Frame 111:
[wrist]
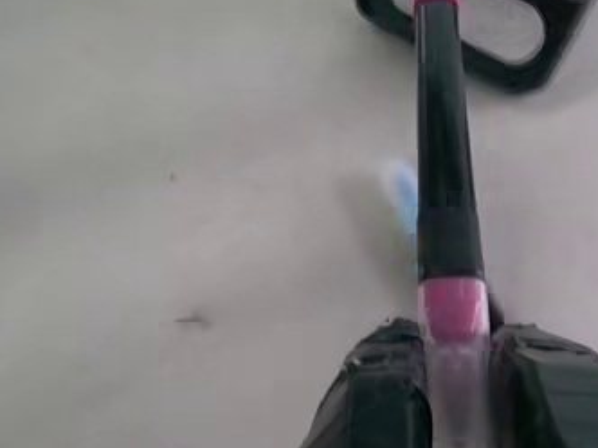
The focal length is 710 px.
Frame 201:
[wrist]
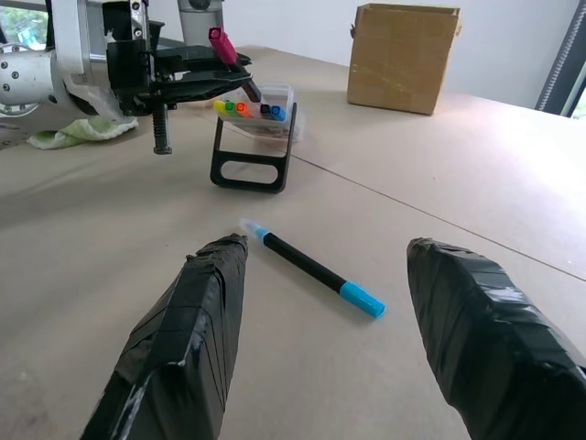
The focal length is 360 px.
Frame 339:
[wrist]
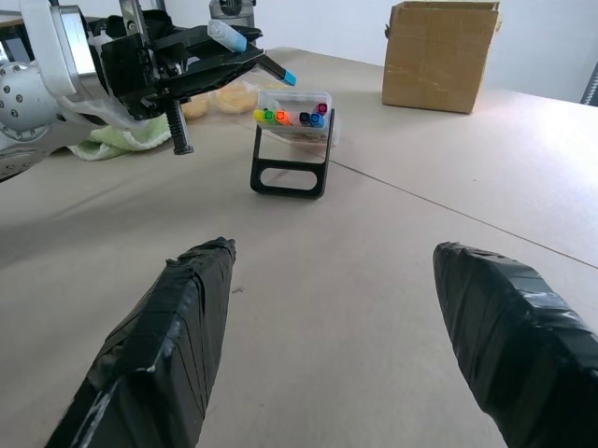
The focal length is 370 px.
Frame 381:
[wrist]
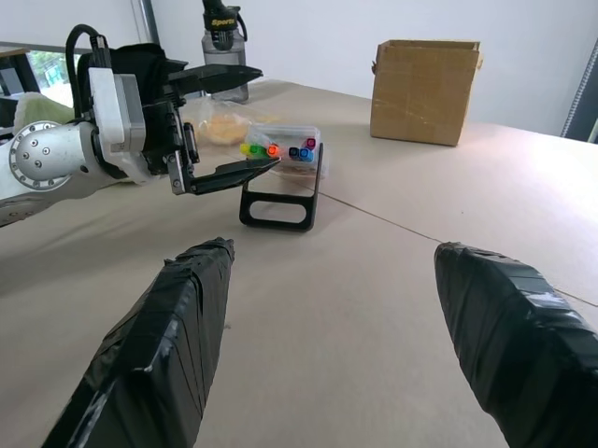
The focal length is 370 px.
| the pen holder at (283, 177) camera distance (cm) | 45.8 |
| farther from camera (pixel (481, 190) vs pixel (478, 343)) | pixel (481, 190) |
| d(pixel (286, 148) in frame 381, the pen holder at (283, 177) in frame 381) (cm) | 10.8 |
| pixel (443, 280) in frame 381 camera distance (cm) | 9.6 |
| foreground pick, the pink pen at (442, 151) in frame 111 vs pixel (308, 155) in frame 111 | pink pen at (442, 151) in frame 111 |
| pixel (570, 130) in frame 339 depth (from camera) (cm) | 47.0 |
